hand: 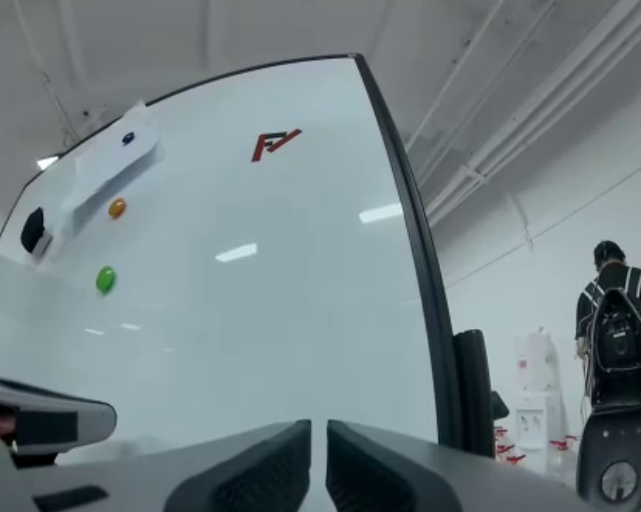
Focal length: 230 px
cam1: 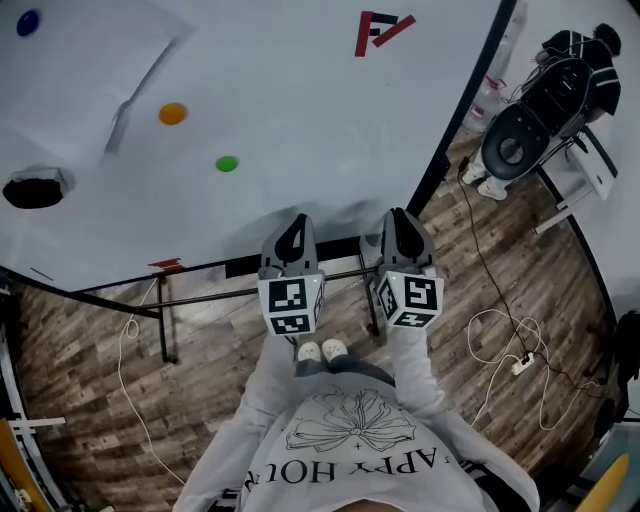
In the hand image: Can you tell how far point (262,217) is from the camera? 233 mm
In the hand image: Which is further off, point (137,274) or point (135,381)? point (137,274)
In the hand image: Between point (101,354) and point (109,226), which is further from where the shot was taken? point (109,226)
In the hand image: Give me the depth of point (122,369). 168 mm
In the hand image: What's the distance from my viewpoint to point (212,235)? 229 mm
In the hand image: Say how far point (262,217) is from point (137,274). 153 mm
